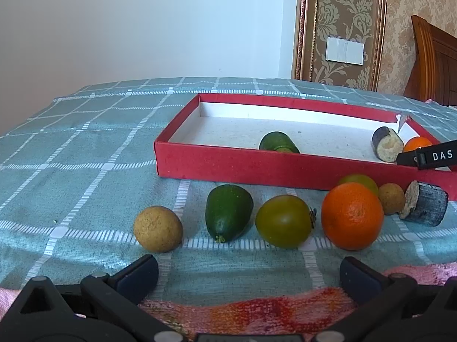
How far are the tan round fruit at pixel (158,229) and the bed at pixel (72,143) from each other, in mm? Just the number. 246
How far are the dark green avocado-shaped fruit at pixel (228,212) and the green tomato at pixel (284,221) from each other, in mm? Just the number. 35
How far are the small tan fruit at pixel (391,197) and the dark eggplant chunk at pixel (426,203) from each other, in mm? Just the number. 30
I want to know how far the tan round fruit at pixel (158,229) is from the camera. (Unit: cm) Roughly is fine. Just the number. 15
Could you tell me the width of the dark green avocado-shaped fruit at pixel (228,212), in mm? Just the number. 30
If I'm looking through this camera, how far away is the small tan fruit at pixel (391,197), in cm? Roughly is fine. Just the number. 21
